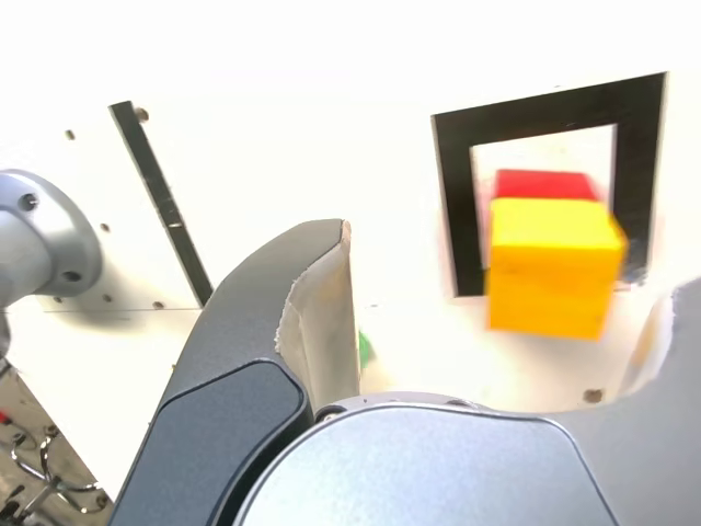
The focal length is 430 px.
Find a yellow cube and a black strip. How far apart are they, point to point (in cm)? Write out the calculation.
Yellow cube: pixel (559, 249), depth ≈ 14.1 cm
Black strip: pixel (127, 123), depth ≈ 26.2 cm
Gap across the image ≈ 22.2 cm
Depth gap = 26.2 - 14.1 = 12.1 cm
Distance = sqrt(gap across the image^2 + depth gap^2) = sqrt(22.2^2 + 12.1^2) = 25.3 cm
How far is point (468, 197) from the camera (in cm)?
22.5
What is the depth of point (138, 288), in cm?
33.4
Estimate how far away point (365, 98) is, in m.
0.21
